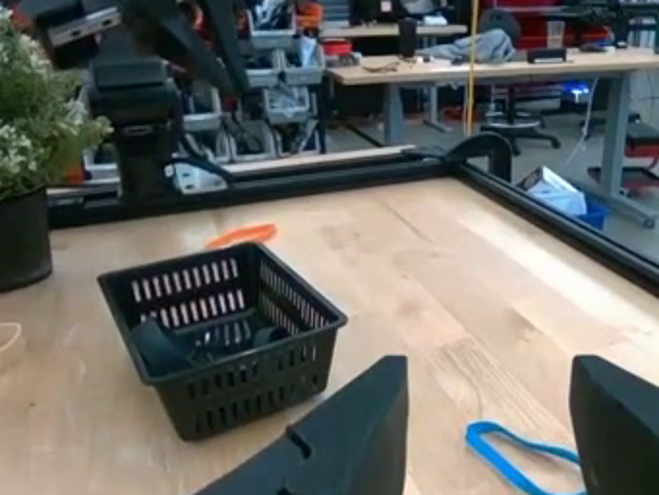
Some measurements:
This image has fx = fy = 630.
Give the depth of the surface at 145,304 relative to the camera. Reply in plain English.
Roughly 45.0 centimeters.
Tell me the distance between the camera and the surface at 85,374. Reply in plain English.
Approximately 43.3 centimeters.
Along the optical axis, what's the offset from the surface at 2,428 to the surface at 634,24? Reply in plain English.
by 266.0 centimeters
What distance separates the surface at 455,376 from the camera? Reply in plain English.
39.2 centimeters or so.
Which is farther out, the surface at 180,379 or the surface at 296,306? Reply in plain English.
The surface at 296,306.
